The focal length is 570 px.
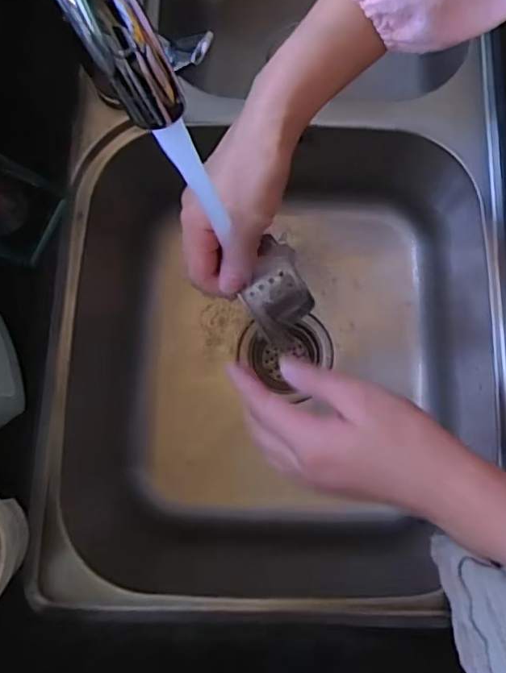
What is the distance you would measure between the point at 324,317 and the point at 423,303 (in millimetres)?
120

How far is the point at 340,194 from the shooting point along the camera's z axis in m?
0.65

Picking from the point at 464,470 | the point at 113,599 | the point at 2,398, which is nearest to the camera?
the point at 464,470

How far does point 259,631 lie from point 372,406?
237 millimetres

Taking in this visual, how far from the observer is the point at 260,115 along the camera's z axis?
1.031 feet

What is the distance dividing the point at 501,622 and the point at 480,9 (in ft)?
1.35

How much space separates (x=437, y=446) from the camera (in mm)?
295

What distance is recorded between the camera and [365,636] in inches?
17.66

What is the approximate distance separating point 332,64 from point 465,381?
455mm

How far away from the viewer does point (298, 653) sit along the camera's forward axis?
45.5 cm

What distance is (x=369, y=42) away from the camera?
30.4 cm

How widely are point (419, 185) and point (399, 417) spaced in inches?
15.88

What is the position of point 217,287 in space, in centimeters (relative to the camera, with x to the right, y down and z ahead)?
(-2.2, -3.4, 38.1)

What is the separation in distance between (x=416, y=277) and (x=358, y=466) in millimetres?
413

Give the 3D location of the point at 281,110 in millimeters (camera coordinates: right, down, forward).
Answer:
(16, -127, 308)

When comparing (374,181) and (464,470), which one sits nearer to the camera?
(464,470)

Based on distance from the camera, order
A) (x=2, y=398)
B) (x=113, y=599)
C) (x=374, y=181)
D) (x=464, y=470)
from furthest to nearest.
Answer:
1. (x=374, y=181)
2. (x=113, y=599)
3. (x=2, y=398)
4. (x=464, y=470)

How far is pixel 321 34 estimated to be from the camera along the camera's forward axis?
291 millimetres

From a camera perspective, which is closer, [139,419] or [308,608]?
[308,608]

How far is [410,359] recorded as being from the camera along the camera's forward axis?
678mm

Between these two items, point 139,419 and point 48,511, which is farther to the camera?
point 139,419

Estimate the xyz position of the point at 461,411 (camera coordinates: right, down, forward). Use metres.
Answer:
(0.237, 0.083, 0.651)

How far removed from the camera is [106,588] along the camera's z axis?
49.4cm
